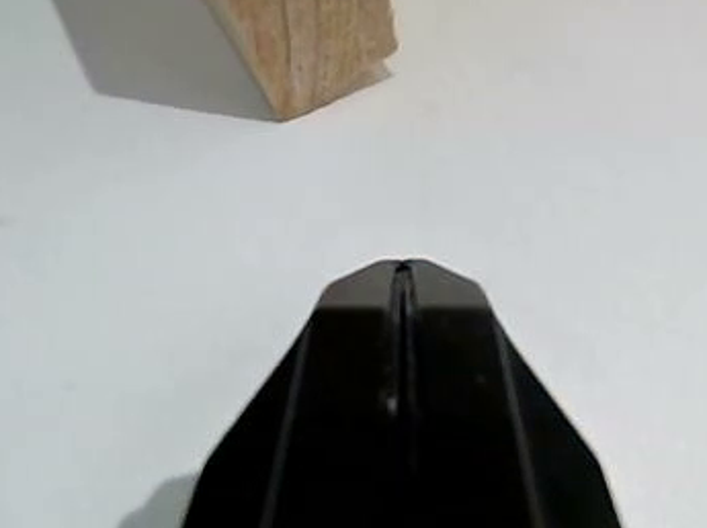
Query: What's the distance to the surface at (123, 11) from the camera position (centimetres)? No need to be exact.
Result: 16 cm
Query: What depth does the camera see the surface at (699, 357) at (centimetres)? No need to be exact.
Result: 11 cm
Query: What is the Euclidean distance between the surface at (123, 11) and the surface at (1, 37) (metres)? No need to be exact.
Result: 0.03 m
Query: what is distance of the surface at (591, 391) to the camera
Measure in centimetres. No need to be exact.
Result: 11 cm
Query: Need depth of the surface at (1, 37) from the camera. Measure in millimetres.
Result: 156 mm
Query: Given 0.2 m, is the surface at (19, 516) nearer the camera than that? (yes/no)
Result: yes
